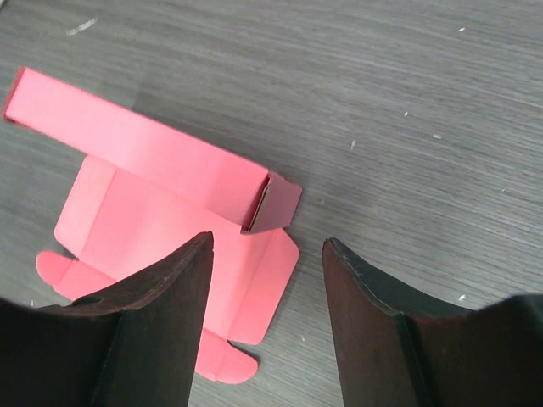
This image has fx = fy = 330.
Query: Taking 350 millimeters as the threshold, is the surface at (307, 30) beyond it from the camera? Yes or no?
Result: no
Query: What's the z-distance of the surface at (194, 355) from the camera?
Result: 114 millimeters
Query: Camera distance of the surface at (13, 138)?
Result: 246 millimeters
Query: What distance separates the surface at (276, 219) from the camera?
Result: 158 millimeters
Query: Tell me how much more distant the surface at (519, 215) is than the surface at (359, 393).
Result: 91 millimeters
